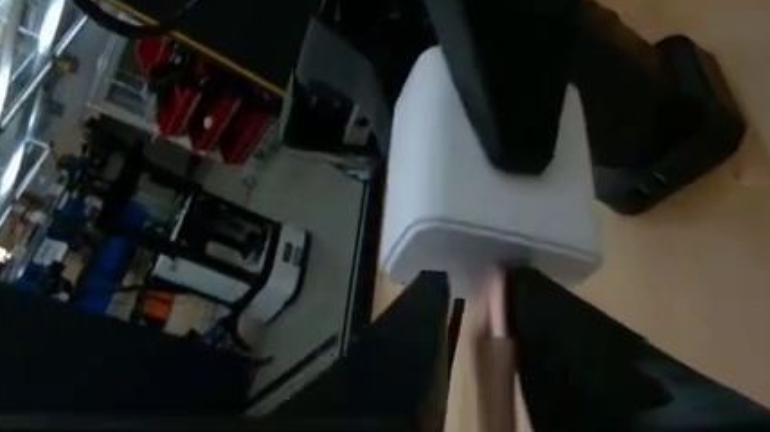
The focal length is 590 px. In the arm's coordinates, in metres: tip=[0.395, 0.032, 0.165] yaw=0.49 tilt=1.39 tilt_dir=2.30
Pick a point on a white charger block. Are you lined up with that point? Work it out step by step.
White charger block: pixel (474, 216)
Spot straight below the gripper: (477, 298)
Gap right in the image ≈ 0.013 m
Gap up in the image ≈ 0.002 m
Image right, in the arm's axes = (cos(yaw), sin(yaw)) = (cos(0.49), sin(0.49)) = (0.882, 0.471)
Image up, in the arm's axes = (-sin(yaw), cos(yaw)) = (-0.471, 0.882)
Move = gap right · image right + gap up · image up = 0.013 · (0.882, 0.471) + 0.002 · (-0.471, 0.882) = (0.011, 0.008) m
Target = tip + move = (0.395, 0.032) + (0.011, 0.008) = (0.406, 0.040) m
Distance to move = √(0.011² + 0.008²) = 0.014 m
Lined up (within 0.02 m)? 0.014 < 0.02, so yes
